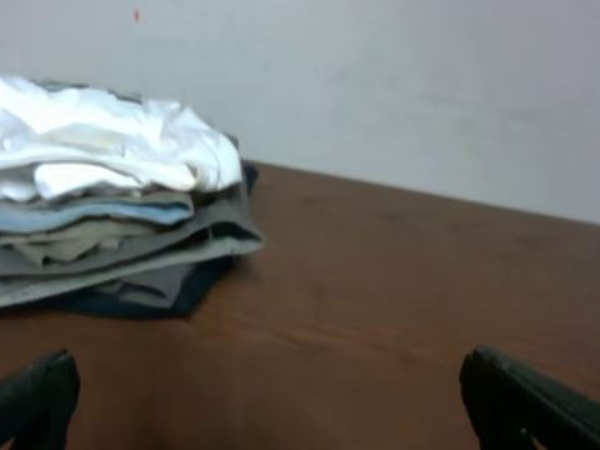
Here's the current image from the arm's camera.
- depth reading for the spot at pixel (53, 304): 29.1 cm
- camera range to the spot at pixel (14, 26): 50.7 cm
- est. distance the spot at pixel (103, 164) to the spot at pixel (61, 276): 8.2 cm
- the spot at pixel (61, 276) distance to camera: 26.2 cm
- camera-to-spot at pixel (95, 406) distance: 24.1 cm
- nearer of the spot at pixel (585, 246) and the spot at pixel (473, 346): the spot at pixel (473, 346)
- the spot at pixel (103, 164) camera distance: 27.6 cm
